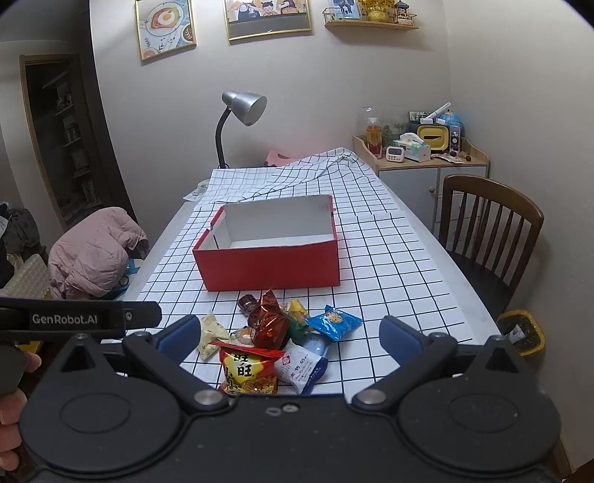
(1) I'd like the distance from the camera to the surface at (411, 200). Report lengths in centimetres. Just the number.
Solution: 110.9
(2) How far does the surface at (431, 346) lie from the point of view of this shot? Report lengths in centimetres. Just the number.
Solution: 7.9
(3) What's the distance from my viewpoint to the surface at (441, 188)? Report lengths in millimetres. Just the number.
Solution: 1082
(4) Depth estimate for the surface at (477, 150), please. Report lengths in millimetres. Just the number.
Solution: 1060
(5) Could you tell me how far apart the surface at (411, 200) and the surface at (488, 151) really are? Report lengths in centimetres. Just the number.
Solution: 49.9
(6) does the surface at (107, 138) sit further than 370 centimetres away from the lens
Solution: no
